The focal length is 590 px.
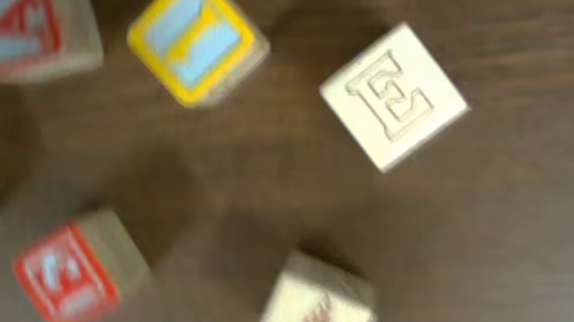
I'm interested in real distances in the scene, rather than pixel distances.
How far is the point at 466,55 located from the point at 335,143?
0.051 meters

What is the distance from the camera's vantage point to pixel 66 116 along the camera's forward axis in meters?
0.217

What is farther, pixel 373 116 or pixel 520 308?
pixel 520 308

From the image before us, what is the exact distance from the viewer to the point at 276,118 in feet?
0.681

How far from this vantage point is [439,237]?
20.5cm

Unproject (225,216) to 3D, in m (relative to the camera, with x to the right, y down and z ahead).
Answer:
(-0.023, 0.020, 0.213)

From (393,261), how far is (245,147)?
0.216 ft

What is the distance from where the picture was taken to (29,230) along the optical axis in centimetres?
22.3

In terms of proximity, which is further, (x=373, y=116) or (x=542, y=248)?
(x=542, y=248)

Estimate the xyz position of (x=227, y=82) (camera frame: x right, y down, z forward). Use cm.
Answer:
(-2.0, -2.5, 19.1)

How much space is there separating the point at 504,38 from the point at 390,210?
0.217 feet

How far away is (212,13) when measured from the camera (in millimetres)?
175

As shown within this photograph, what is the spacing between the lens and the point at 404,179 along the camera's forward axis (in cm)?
20.5

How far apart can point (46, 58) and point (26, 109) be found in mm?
44

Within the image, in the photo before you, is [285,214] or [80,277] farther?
[285,214]

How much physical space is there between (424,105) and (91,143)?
0.121 meters

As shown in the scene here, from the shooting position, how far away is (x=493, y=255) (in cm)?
20.4

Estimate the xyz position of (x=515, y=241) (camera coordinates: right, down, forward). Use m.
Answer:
(0.076, 0.027, 0.202)

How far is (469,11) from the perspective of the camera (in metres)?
0.197

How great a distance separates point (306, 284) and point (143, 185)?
0.075 metres

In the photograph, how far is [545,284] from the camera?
0.203m
